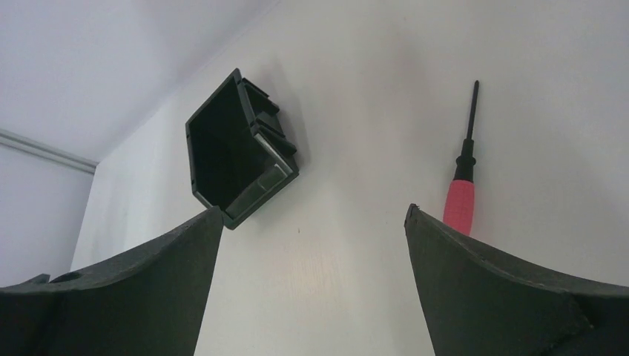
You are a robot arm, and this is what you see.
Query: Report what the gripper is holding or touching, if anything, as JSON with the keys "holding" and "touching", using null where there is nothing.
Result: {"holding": null, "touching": null}
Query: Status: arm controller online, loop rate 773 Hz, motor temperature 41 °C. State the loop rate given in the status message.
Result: 773 Hz
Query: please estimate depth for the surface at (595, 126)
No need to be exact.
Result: 23 cm
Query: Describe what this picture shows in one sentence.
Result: Two dark gripper fingers reach over a pale surface on which an open black bin and a screwdriver with a red-pink and black handle are lying.
